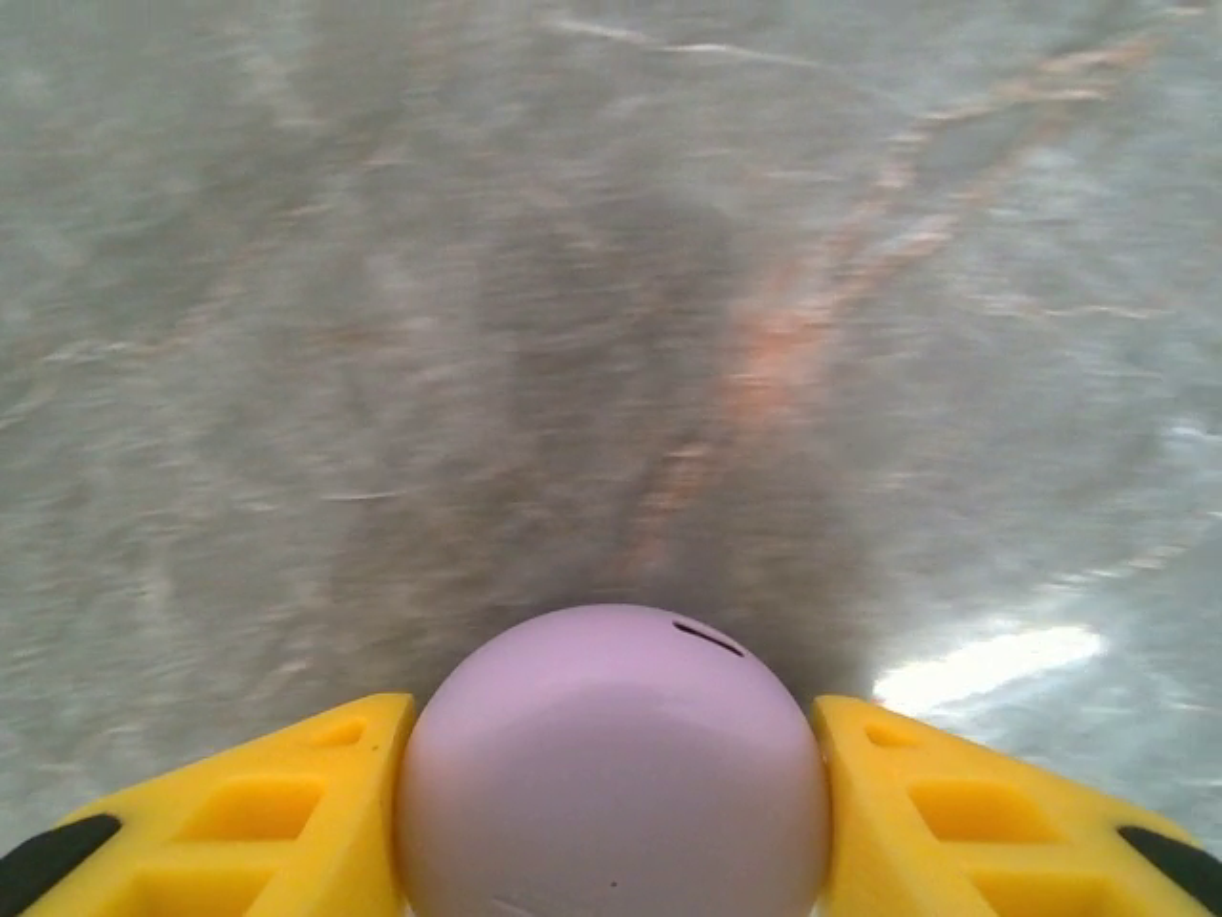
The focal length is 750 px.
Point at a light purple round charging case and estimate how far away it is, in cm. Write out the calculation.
Location: (613, 763)
Edge pixels: (405, 761), (820, 761)
Size in pixels = 820 − 405 = 415 px
Physical size ≈ 4.3 cm
Depth = focal length × physical size ÷ size in pixels = 750 × 4.3 ÷ 415 = 7.8 cm
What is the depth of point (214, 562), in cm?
9.4
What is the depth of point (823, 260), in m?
0.086
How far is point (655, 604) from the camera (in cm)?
9.5
